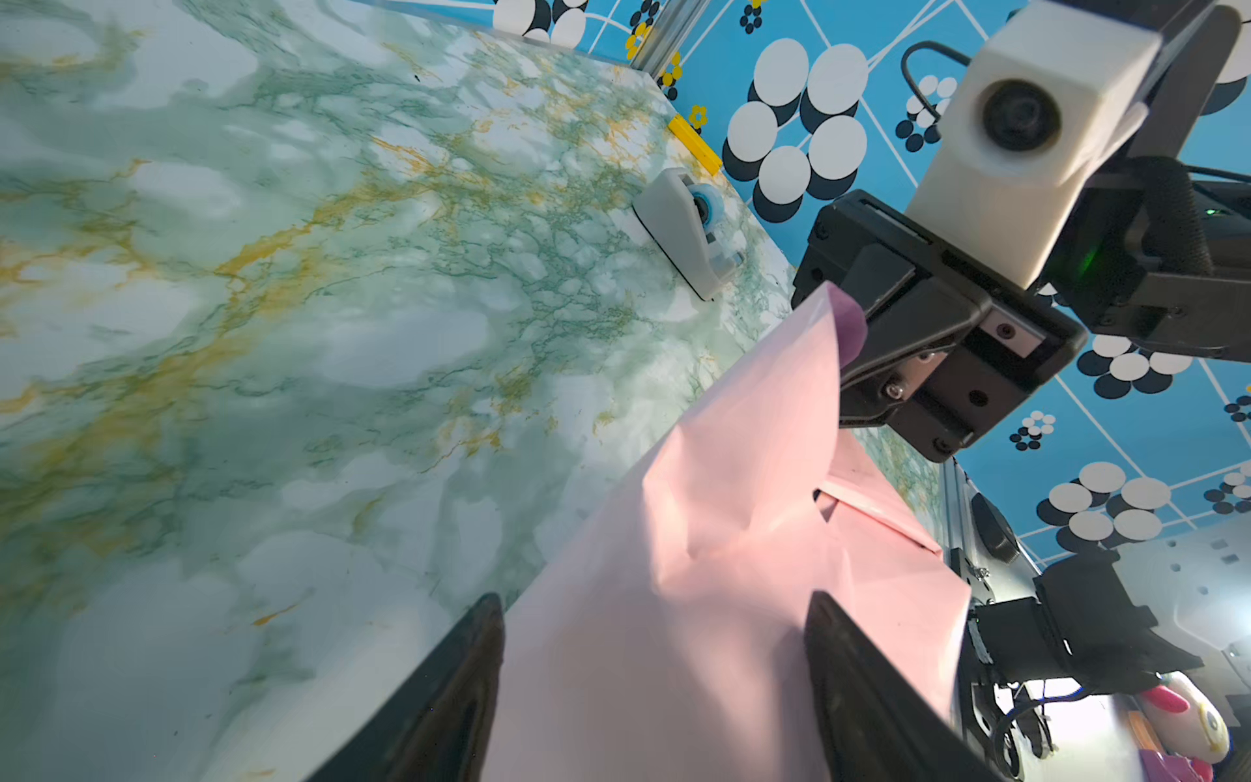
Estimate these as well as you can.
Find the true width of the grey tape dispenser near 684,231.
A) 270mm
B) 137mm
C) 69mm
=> C) 69mm
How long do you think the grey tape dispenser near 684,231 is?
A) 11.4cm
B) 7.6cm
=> A) 11.4cm
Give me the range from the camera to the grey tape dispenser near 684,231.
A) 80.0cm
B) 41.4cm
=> B) 41.4cm
